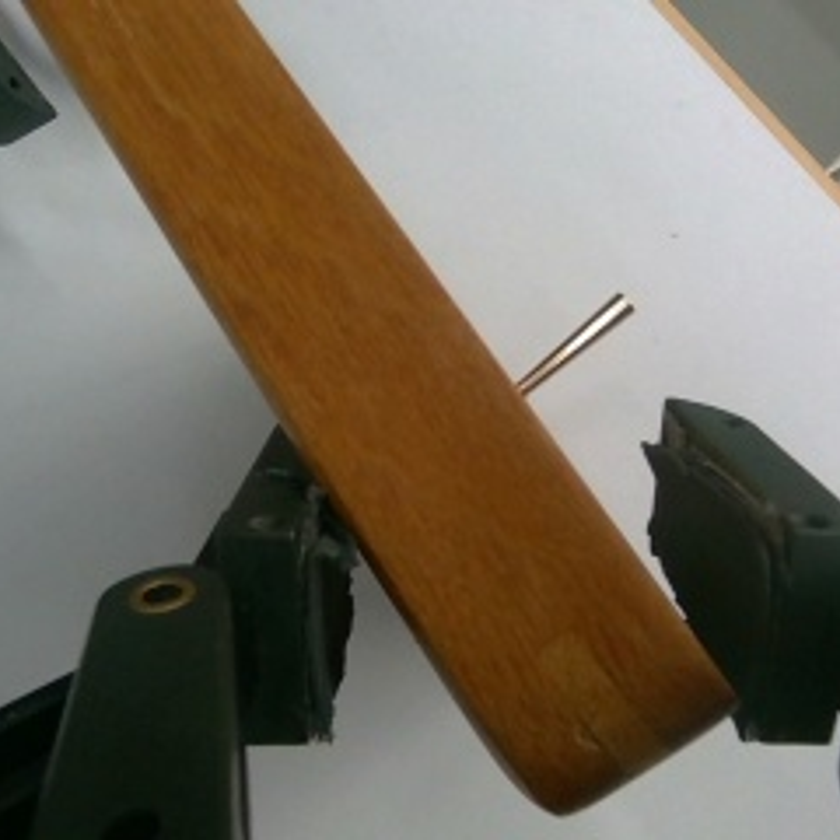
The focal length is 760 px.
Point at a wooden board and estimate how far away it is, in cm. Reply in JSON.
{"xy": [586, 684], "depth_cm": 7.2}
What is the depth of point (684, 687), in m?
0.072
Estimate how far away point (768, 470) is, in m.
0.083
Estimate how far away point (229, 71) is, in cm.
8.8
